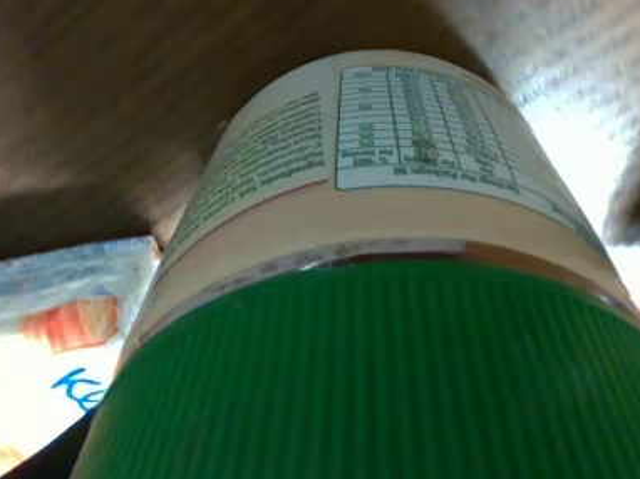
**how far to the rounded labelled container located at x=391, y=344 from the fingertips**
54 mm

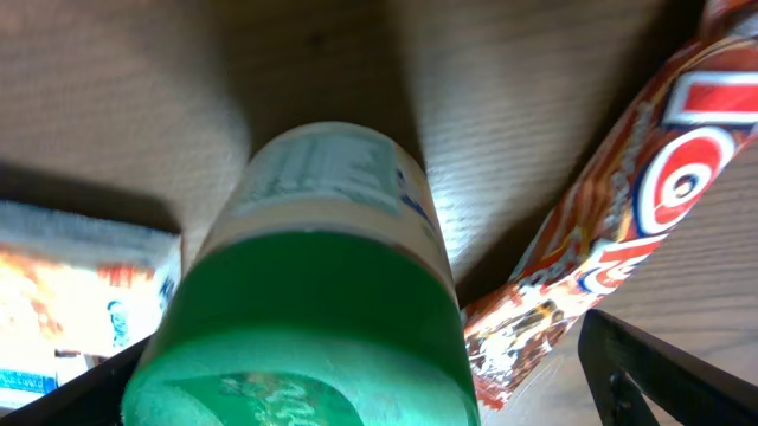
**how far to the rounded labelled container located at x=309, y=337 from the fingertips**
41 mm

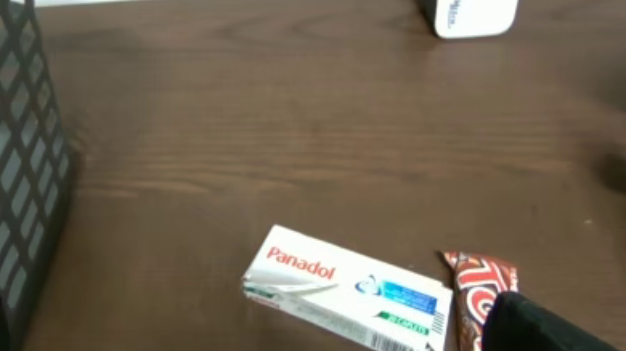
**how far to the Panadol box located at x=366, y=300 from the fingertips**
257 mm

